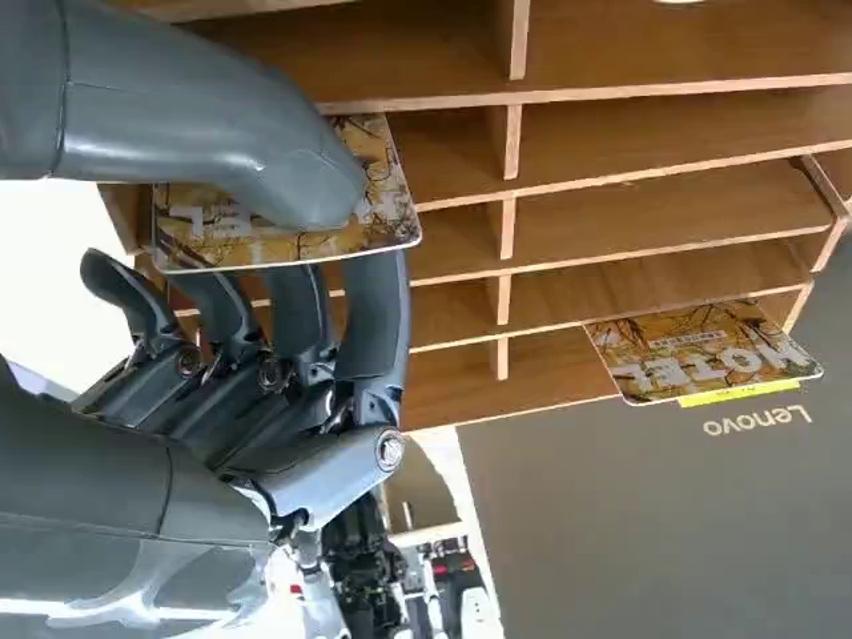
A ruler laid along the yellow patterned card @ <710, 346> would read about 0.054 m.
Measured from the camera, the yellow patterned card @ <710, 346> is 0.178 m away.
